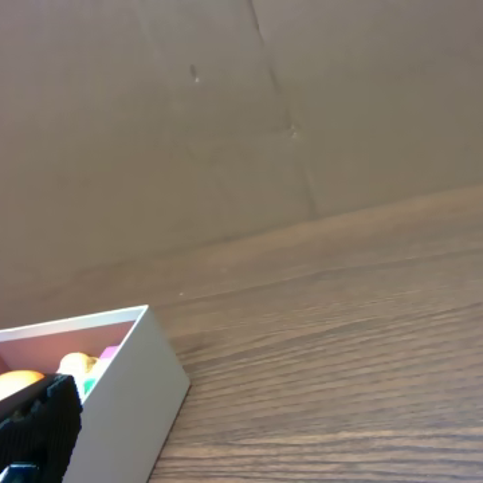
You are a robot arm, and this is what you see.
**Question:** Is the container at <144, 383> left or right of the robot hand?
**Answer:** left

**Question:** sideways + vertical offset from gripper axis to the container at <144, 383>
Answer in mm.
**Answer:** left: 105 millimetres; down: 167 millimetres

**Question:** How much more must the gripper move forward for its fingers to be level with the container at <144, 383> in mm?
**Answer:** 184 millimetres

